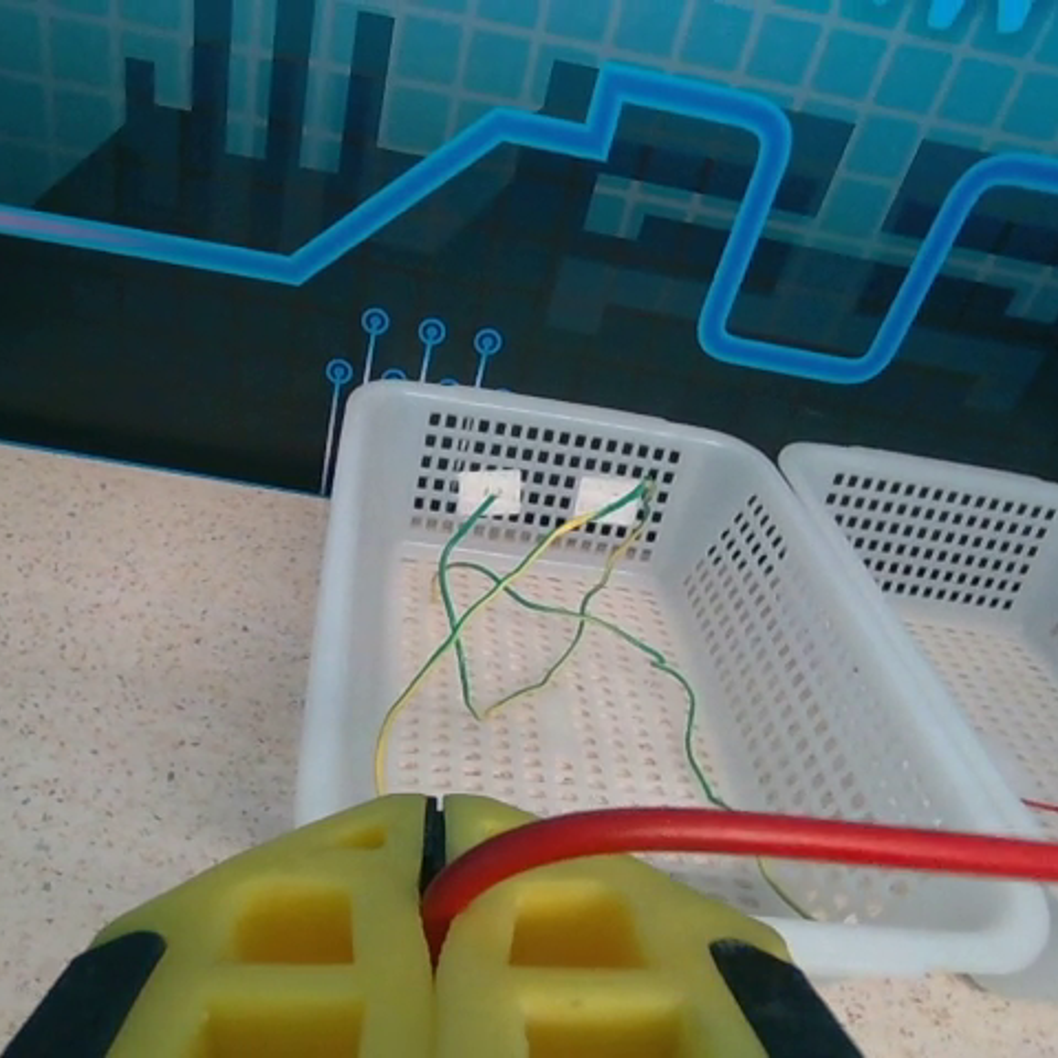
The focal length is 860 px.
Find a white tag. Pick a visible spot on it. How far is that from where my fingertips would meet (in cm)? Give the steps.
Where the fingertips would meet: at (434, 843), depth ≈ 9.3 cm
White tag: at (474, 483), depth ≈ 54.7 cm
Ahead = object depth - fingertip depth = 54.7 - 9.3 = 45.4 cm
Right of the fingertips ≈ 3.2 cm
Down from the fingertips ≈ -6.2 cm
Total distance = √(ahead² + right² + down²) = √(45.4² + 3.2² + (-6.2)²) = 45.9 cm
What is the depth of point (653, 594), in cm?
56.4
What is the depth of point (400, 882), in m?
0.071
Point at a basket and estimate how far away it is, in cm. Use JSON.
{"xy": [1003, 567], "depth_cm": 59.3}
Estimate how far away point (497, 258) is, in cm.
52.5
